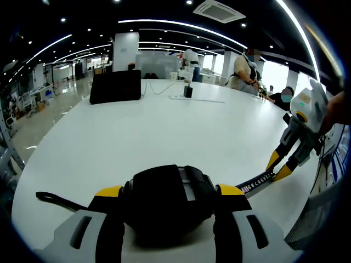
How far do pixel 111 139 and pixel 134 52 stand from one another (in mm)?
5147

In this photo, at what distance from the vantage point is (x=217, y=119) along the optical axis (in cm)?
38.9

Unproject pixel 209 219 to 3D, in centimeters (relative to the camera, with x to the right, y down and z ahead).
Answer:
(5.0, 11.7, 12.0)

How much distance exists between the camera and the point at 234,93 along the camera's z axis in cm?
96.0

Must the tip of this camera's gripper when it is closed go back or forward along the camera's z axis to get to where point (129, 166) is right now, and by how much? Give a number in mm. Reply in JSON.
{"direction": "forward", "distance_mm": 70}

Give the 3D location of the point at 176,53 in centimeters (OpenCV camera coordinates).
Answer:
(16.5, -431.5, 520.0)

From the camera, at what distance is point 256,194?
147 mm

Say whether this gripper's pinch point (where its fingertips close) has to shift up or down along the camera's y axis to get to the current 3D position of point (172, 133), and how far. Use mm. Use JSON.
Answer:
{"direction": "up", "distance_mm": 60}

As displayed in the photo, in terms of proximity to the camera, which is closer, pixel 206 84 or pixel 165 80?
pixel 165 80

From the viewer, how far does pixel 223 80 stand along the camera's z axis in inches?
190.97

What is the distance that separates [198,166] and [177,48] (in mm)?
6763

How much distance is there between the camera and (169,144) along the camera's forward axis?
0.814 ft

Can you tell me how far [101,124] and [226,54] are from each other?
6.715m

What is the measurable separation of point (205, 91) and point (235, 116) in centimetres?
39.5

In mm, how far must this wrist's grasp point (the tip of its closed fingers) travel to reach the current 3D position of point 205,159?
122

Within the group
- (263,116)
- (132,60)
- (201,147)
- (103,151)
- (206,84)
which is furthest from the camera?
(132,60)

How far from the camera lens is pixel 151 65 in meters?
1.025

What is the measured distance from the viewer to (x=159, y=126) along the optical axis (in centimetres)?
30.6

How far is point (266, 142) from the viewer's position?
29.5cm

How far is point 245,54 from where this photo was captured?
1157 millimetres

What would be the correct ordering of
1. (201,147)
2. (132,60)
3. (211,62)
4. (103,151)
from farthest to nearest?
(211,62), (132,60), (201,147), (103,151)

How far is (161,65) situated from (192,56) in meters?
1.639

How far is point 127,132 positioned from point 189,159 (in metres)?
0.161

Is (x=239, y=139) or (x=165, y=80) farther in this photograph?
(x=165, y=80)

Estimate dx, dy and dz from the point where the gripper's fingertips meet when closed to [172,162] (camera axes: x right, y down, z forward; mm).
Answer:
(-4, -6, 91)

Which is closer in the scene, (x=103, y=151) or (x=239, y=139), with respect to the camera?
(x=103, y=151)

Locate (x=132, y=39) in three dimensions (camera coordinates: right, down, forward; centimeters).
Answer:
(-166.6, -389.9, 340.8)
